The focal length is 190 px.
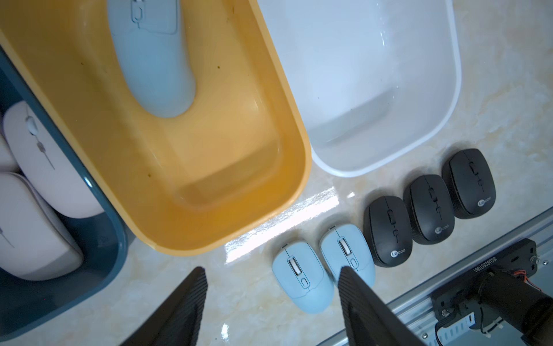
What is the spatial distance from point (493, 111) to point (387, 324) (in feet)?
1.21

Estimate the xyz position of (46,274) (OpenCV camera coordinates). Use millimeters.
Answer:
(-232, 101, 196)

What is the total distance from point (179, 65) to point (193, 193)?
121 mm

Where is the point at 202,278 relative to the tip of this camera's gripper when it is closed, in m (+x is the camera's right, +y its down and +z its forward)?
(-0.034, -0.002, -0.004)

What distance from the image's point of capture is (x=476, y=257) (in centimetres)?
32.4

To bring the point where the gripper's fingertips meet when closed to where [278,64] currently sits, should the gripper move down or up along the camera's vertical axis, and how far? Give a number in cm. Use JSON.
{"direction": "up", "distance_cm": 12.5}

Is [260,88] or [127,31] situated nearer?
[127,31]

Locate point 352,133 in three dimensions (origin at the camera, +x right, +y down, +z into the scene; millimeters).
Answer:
(98, -41, 242)

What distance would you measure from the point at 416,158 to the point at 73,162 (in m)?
0.37

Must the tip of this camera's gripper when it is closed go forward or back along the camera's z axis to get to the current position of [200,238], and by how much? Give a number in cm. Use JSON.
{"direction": "forward", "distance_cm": 8.3}

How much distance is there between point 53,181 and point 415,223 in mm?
406

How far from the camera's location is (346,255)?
0.24 m

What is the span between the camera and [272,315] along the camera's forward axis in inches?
10.89

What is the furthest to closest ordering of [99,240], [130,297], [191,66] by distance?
[130,297], [99,240], [191,66]

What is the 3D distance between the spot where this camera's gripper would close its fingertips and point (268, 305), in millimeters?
219

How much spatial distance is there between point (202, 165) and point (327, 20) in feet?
0.66

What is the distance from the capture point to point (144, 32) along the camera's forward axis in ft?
0.51

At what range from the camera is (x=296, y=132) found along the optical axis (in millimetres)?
165

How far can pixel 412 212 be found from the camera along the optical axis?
0.26 meters

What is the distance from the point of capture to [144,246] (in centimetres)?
22.6

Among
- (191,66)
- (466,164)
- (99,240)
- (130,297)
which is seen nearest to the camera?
(191,66)

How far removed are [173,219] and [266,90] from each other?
0.15 metres

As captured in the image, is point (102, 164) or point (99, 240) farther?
point (99, 240)

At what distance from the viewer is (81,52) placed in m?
0.17

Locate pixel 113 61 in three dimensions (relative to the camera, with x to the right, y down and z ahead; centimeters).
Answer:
(-15.3, -9.6, 18.4)

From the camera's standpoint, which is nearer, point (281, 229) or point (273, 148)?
point (273, 148)

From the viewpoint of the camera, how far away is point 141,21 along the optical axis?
0.15m
